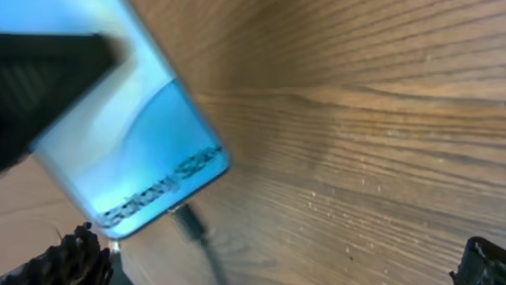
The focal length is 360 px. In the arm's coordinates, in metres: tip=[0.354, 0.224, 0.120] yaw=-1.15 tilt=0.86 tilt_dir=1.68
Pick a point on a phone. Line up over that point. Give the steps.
Phone: pixel (130, 152)
Spot straight below the gripper: (482, 161)
Error right in the image ~ -0.115 m
Error up in the image ~ 0.004 m
Image right, in the arm's axes = (cos(yaw), sin(yaw)) = (cos(-1.15), sin(-1.15)) = (0.408, -0.913)
Image up, in the arm's axes = (-sin(yaw), cos(yaw)) = (0.913, 0.408)
Move = error right * image right + error up * image up = -0.115 * (0.408, -0.913) + 0.004 * (0.913, 0.408) = (-0.043, 0.107) m
Goal = tip + move = (0.354, 0.224) + (-0.043, 0.107) = (0.311, 0.331) m
Length of the move = sqrt((-0.043)**2 + 0.107**2) = 0.115 m
Already lined up (within 0.02 m)? 0.115 >= 0.02, so no
